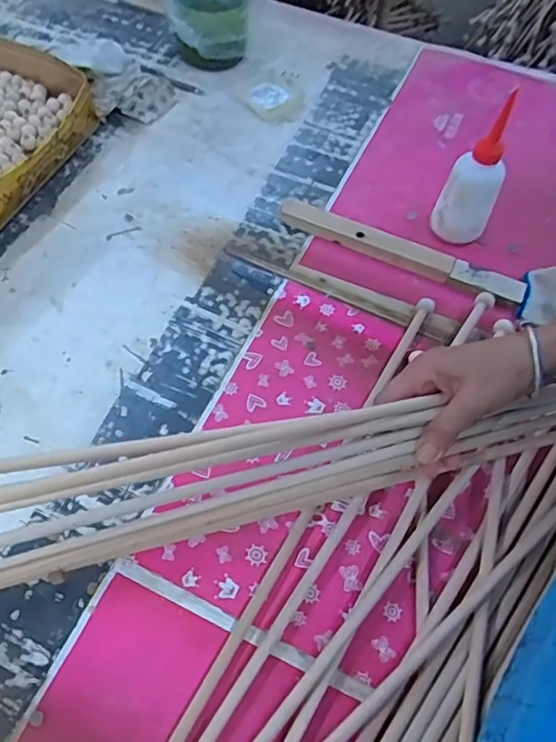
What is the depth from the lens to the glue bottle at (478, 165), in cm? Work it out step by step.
Opposite edges: (516, 88), (448, 243)
True span parallel to the image plane ~ 19.2 cm
Apparent span = sqrt((516 - 448)**2 + (243 - 88)**2) = 169 px
Focal length ~ 590 px
Distance = focal length * true span / apparent span = 590 * 19.2 / 169 = 67.0 cm
